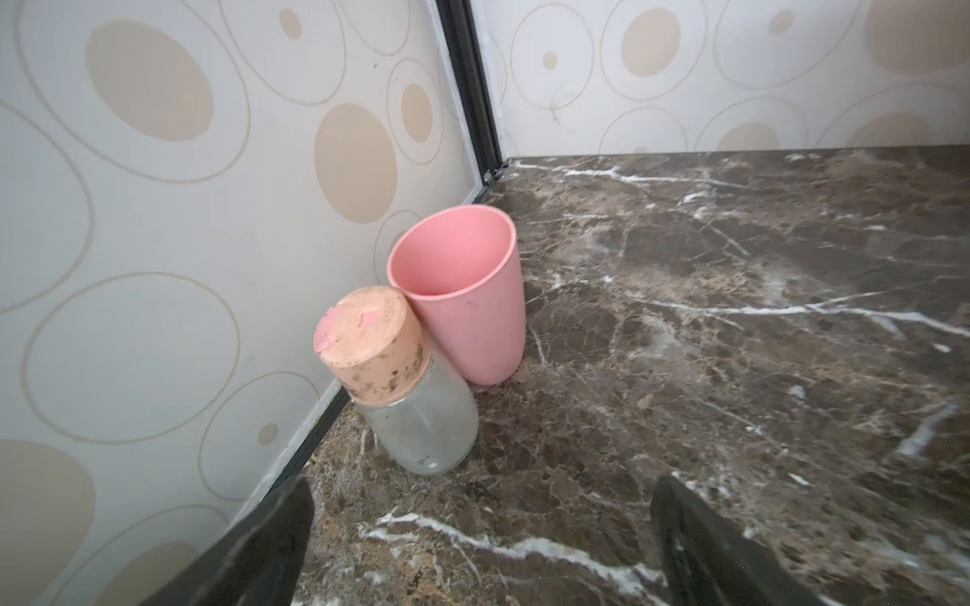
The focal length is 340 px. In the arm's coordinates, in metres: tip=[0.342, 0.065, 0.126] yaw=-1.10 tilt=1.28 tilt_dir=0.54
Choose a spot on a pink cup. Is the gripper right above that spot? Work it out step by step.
Pink cup: pixel (452, 263)
Spot straight below the gripper: (534, 577)
Gap right in the picture ≈ -0.029 m
Gap up in the picture ≈ 0.154 m
Picture right, in the arm's axes = (cos(yaw), sin(yaw)) = (cos(-1.10), sin(-1.10)) = (0.454, -0.891)
Picture up, in the arm's axes = (-sin(yaw), cos(yaw)) = (0.891, 0.454)
Move = gap right × picture right + gap up × picture up = -0.029 × (0.454, -0.891) + 0.154 × (0.891, 0.454) = (0.124, 0.096) m
Goal = tip + move = (0.342, 0.065) + (0.124, 0.096) = (0.466, 0.161) m
Length of the move = √(0.124² + 0.096²) = 0.157 m
Lined up (within 0.02 m)? 0.157 ≥ 0.02, so no
